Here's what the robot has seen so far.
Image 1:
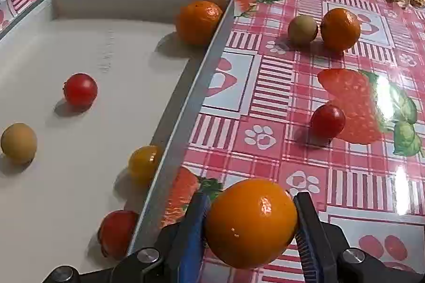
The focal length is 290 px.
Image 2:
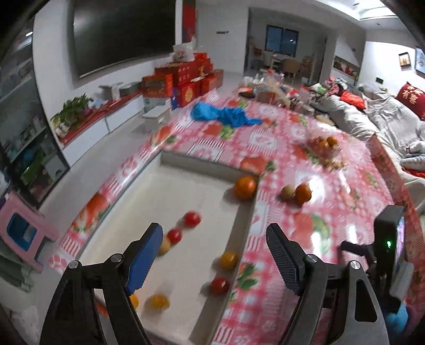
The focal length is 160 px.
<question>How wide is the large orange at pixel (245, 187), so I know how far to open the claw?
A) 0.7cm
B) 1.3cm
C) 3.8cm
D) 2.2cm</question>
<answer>C</answer>
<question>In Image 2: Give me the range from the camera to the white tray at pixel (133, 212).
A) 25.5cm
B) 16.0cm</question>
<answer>A</answer>
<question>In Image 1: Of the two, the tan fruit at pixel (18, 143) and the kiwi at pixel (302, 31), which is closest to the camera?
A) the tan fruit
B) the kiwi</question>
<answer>A</answer>
